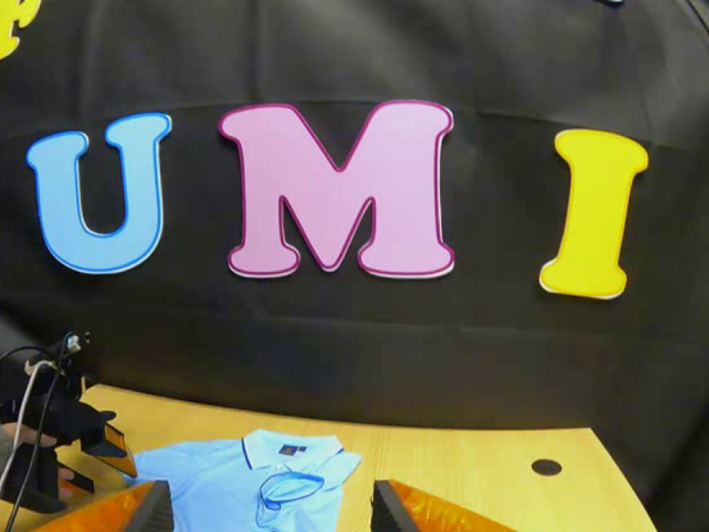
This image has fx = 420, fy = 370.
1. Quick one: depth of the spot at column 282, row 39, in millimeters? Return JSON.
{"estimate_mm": 537}
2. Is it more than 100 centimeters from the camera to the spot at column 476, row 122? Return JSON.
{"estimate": false}
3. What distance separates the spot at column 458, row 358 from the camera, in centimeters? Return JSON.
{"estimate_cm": 66.4}
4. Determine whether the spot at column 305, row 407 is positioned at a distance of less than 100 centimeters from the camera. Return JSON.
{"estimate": true}
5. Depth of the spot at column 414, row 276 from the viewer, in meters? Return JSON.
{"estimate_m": 0.630}
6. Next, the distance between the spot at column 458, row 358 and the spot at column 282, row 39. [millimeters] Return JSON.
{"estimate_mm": 642}
